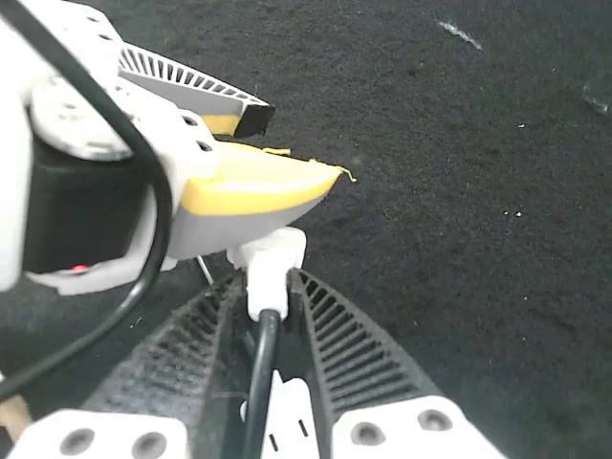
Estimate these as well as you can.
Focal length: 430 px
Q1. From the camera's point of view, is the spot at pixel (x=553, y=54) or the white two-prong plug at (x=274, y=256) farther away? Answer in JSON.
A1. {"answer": "spot at pixel (x=553, y=54)"}

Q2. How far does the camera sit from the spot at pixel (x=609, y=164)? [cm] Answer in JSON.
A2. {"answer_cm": 24.4}

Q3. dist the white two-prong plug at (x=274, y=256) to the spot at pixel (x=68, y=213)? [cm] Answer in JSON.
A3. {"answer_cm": 5.5}

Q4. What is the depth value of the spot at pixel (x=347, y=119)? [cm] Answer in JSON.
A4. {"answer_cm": 25.1}

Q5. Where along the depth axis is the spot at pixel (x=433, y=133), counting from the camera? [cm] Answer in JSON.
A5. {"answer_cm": 24.9}

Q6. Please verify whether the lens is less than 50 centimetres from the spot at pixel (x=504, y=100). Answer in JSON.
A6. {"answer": true}

